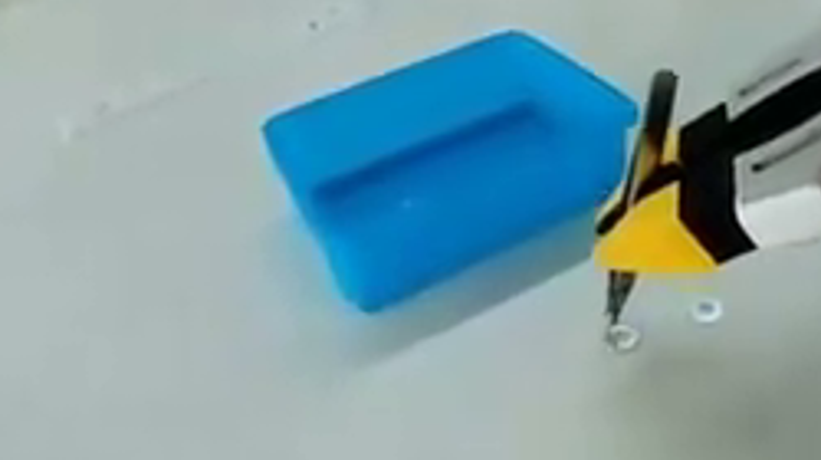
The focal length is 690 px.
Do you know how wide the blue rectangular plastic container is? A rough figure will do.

approximately 18 cm

